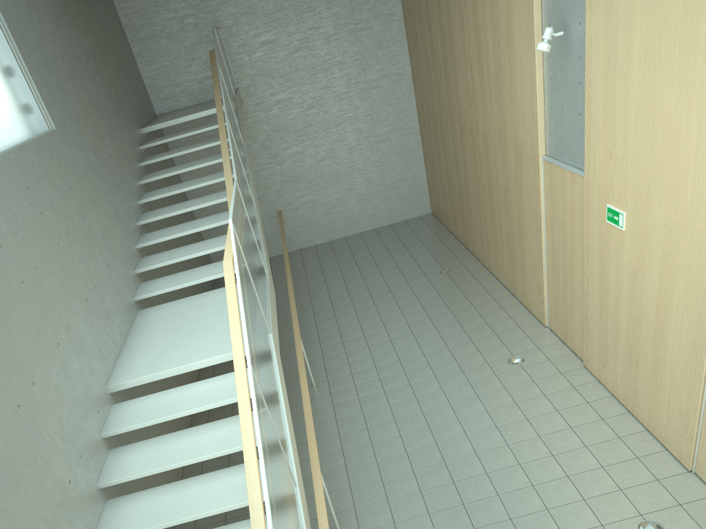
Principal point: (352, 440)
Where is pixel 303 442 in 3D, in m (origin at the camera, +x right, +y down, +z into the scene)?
(-0.57, 0.03, 6.63)

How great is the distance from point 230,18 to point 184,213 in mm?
3275

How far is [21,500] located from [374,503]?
300 cm

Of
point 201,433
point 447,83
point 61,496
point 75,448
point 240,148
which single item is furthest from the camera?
point 447,83

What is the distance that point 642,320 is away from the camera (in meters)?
5.07

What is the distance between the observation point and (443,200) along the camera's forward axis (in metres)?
10.9

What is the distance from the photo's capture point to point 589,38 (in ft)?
15.5

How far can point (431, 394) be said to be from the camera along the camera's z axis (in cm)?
682

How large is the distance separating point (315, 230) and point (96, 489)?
29.6 ft

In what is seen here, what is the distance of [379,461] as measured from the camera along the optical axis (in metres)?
6.04

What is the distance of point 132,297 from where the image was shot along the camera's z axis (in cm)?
658

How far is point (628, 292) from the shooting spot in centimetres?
518

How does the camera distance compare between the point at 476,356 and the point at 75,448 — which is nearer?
the point at 75,448

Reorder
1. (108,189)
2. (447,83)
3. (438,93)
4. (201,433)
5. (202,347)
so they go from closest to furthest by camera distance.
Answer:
(201,433), (202,347), (108,189), (447,83), (438,93)

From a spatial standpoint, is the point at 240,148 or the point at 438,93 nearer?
the point at 240,148

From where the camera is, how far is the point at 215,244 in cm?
703

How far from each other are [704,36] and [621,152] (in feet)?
3.95

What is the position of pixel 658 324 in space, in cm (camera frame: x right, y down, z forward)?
(253, -95, 484)

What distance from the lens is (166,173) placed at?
26.8 feet

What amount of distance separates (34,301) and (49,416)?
919 mm

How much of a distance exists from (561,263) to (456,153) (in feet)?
12.6

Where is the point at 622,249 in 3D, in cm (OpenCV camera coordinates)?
(234, -165, 508)

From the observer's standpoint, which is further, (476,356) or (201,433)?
(476,356)
